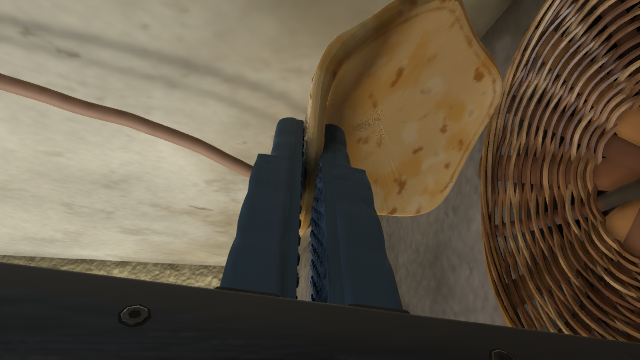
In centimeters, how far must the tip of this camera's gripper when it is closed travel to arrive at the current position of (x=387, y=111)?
6.8

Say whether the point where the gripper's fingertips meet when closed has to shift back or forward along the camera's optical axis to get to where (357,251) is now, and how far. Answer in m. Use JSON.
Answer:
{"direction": "back", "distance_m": 0.093}

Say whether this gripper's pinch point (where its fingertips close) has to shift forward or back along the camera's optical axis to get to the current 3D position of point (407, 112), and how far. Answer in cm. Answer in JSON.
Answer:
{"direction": "forward", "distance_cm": 5.7}

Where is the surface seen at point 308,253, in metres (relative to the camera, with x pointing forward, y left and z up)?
(1.094, 0.027, -0.174)

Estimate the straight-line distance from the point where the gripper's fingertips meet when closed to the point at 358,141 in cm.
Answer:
5.5

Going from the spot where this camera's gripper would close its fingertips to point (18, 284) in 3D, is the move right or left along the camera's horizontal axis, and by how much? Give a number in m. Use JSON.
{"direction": "left", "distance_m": 0.041}

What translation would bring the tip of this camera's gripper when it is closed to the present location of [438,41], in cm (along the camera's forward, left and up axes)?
(3.2, -6.7, 5.7)

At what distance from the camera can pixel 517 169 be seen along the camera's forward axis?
0.33m

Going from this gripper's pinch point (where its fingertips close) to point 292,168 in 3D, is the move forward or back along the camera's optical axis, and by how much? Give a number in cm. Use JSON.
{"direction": "back", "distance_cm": 5.3}

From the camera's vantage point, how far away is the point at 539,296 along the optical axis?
0.959 ft

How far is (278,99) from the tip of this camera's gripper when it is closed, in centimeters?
32.6

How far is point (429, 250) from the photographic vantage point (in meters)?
0.49

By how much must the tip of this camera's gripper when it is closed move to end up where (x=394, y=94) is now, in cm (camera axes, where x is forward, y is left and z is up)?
(4.2, -4.6, 3.1)

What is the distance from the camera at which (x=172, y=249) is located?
1171mm

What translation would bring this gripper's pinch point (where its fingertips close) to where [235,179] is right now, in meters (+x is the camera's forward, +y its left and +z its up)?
(0.533, 0.130, -0.014)

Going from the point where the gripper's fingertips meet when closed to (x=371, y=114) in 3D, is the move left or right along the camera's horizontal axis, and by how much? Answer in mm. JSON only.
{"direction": "right", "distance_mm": 33}

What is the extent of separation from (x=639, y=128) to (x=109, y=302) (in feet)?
0.91

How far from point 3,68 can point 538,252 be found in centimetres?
51.9

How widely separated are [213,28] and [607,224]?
1.117 ft

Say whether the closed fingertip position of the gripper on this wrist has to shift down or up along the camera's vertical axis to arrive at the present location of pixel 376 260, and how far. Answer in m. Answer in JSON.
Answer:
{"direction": "down", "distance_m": 0.035}
